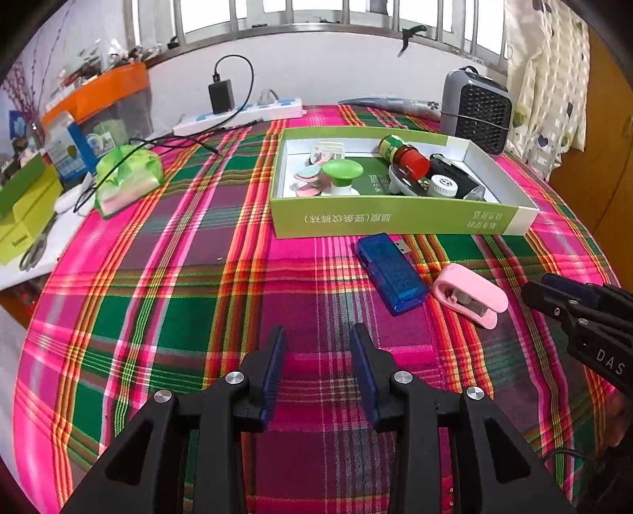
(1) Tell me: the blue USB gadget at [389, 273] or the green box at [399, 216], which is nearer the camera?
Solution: The blue USB gadget.
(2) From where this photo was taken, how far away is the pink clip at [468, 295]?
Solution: 11.5 cm.
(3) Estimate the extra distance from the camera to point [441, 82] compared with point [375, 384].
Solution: 41.0 cm.
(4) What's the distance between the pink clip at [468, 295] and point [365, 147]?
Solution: 21.1 cm.
